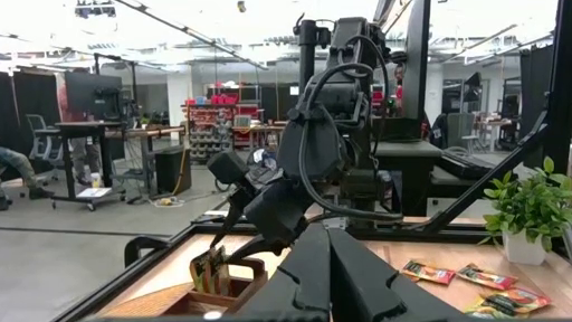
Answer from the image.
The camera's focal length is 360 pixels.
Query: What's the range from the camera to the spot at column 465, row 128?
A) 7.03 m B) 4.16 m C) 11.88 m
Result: B)
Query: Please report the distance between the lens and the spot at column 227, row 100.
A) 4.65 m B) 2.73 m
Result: A)
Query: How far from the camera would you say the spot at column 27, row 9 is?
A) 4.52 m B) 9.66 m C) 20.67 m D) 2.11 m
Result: A)
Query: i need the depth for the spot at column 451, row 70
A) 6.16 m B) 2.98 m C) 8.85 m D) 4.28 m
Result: D)
